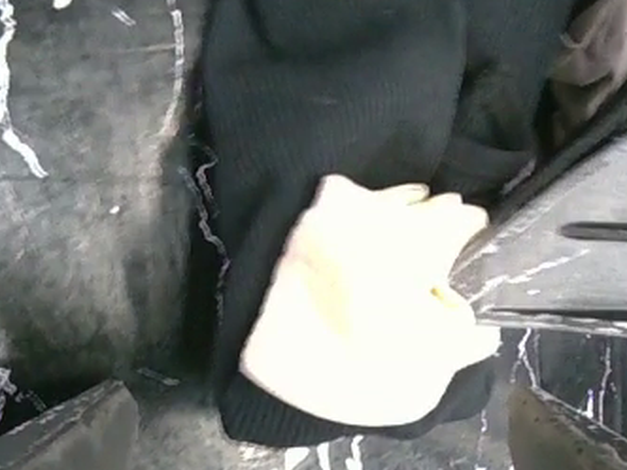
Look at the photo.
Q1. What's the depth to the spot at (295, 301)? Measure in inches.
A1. 6.0 inches.

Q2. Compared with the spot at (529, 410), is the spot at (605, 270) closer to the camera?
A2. No.

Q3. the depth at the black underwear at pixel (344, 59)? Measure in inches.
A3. 6.2 inches.

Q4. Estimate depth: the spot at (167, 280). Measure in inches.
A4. 6.2 inches.

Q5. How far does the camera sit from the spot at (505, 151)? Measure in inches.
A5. 7.4 inches.

